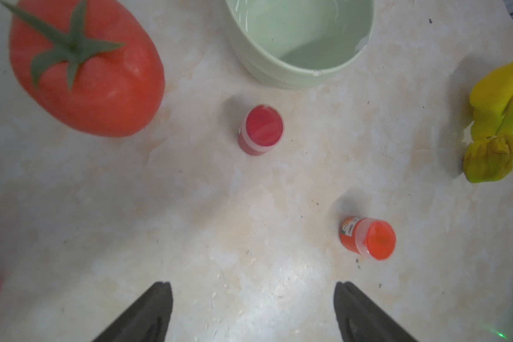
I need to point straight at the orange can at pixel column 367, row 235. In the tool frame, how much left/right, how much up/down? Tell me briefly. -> You'd move 10.1 centimetres right and 3.0 centimetres down.
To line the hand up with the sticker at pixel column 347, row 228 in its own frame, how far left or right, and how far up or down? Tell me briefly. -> It's 9.4 centimetres right and 3.8 centimetres down.
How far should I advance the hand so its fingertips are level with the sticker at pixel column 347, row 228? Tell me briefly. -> Roughly 8.0 centimetres.
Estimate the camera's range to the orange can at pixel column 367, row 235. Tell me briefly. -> About 16.5 centimetres from the camera.
